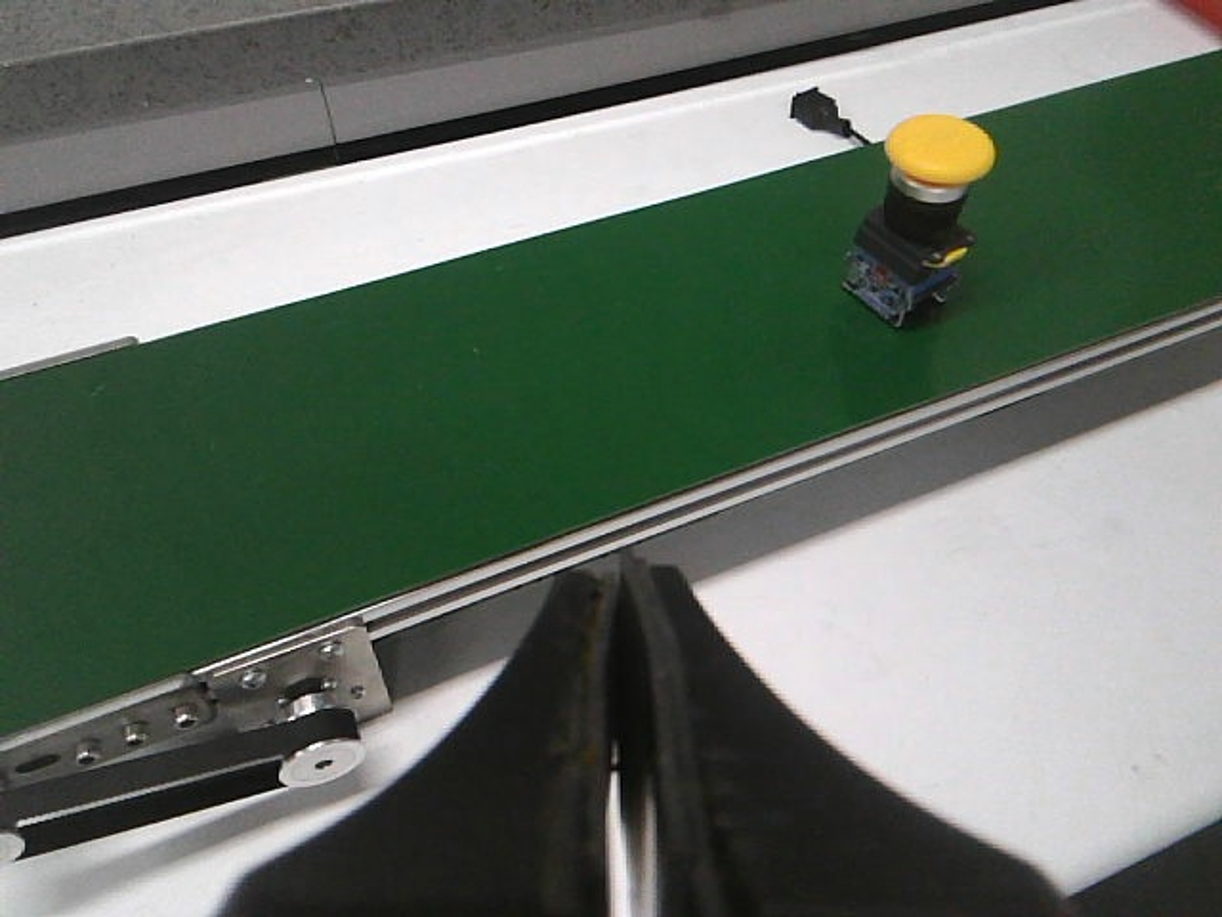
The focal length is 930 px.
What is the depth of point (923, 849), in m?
0.062
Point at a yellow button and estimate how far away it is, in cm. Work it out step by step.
Position in the image: (930, 148)
Endpoints: (886, 149), (993, 149)
Span in the image = 993 - 886 = 107 px
True span ≈ 3.5 cm
Distance = focal length × true span / span in the image = 930 × 3.5 / 107 = 30.4 cm
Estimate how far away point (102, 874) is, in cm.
31.4
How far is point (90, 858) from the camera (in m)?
0.318
